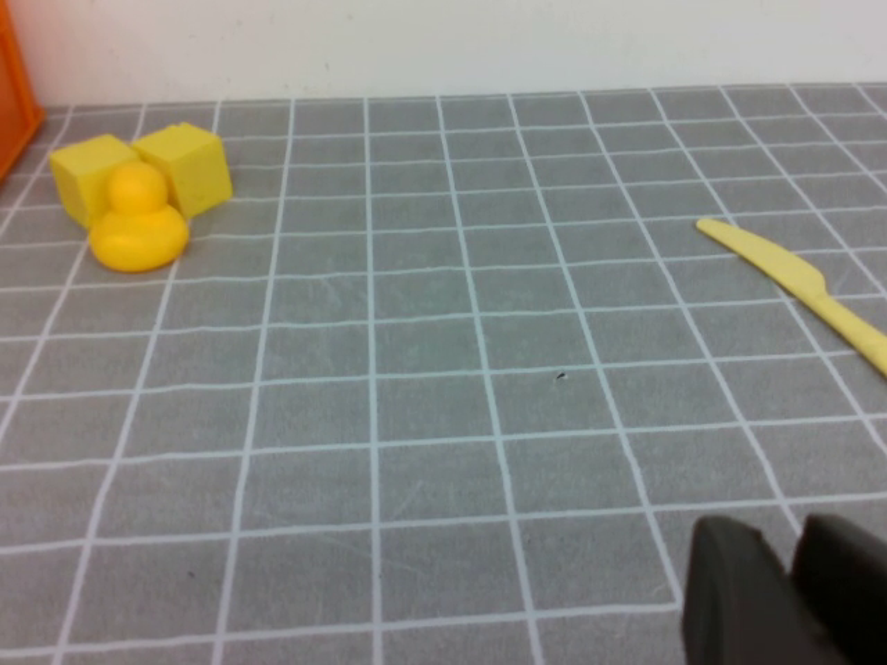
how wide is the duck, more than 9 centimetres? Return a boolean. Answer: False
